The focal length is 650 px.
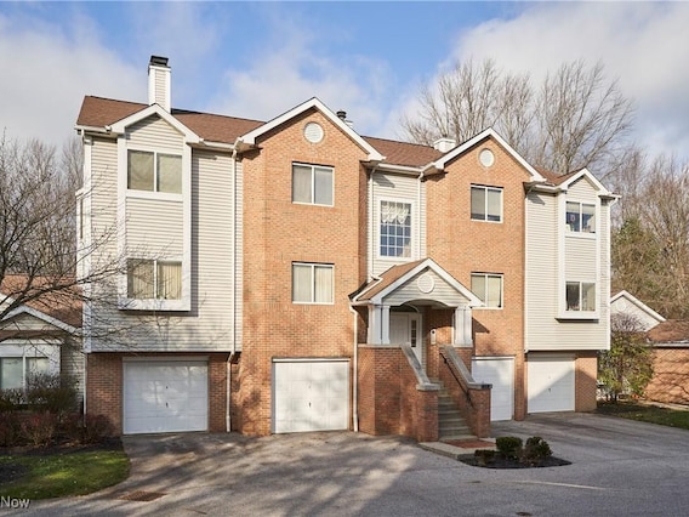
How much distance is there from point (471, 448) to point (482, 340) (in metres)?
5.79

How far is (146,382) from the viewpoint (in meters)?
17.2

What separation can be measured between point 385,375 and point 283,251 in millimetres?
4325

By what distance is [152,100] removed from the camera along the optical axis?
743 inches

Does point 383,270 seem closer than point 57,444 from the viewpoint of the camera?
No

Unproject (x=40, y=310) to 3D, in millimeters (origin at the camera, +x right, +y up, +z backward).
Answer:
(-9051, -1536, -19585)

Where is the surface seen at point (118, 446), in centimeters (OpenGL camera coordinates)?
(-527, -437, -1530)

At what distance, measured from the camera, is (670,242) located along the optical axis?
34684mm

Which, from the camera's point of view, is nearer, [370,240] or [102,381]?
[102,381]

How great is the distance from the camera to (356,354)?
60.6ft

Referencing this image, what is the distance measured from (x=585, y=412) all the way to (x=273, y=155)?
1409 cm

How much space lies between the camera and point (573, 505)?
1051cm

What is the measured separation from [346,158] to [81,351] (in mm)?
8721

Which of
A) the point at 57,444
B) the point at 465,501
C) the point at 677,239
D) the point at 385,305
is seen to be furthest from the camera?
the point at 677,239

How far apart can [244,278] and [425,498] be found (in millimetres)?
8763

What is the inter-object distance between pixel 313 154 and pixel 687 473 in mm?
11848

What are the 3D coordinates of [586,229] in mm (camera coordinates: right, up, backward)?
(8314, 979, -22408)

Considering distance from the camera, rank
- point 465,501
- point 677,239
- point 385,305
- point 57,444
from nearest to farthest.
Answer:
point 465,501, point 57,444, point 385,305, point 677,239

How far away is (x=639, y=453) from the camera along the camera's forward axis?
1530 cm

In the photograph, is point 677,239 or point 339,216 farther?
point 677,239

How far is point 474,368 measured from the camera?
20463 millimetres

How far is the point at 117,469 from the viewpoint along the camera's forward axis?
1274cm

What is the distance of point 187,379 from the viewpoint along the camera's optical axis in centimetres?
1773
